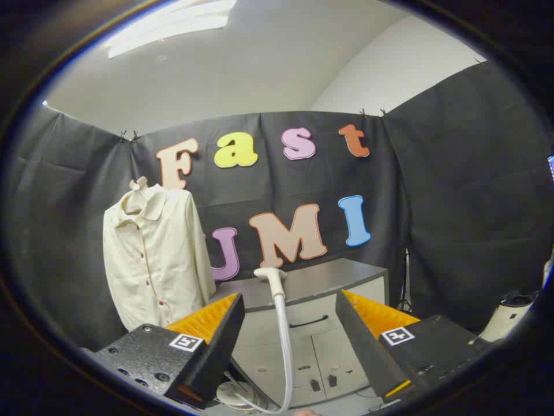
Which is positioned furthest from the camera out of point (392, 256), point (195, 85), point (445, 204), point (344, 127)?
point (195, 85)

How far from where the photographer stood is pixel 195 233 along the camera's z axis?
0.52 metres

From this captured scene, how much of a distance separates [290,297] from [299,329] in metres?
0.11

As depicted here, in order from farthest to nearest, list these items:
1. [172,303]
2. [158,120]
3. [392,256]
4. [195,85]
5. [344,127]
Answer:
1. [158,120]
2. [195,85]
3. [344,127]
4. [392,256]
5. [172,303]

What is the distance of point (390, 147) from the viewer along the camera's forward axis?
96.8 centimetres

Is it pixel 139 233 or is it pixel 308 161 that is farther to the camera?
pixel 308 161

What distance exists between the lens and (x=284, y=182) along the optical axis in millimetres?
916

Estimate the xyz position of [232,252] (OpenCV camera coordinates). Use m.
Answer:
(-0.212, 0.235, 0.835)

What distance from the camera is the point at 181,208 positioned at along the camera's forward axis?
511 millimetres

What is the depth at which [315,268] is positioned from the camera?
24.72 inches

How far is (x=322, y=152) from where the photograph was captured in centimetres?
96.2

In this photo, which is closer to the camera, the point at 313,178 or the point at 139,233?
the point at 139,233

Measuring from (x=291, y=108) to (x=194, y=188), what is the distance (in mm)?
1995

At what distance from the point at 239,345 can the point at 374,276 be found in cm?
41.4

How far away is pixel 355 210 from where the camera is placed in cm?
90.7

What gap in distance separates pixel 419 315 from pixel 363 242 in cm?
76.7

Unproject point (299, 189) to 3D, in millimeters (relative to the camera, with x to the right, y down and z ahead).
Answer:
(112, -107, 913)

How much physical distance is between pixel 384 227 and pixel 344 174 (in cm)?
39.9

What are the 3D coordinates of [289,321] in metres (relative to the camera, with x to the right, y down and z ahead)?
(0.023, 0.312, 0.368)

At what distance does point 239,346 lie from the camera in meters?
0.34

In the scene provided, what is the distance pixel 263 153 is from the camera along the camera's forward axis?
37.01 inches

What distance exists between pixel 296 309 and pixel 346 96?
77.08 inches
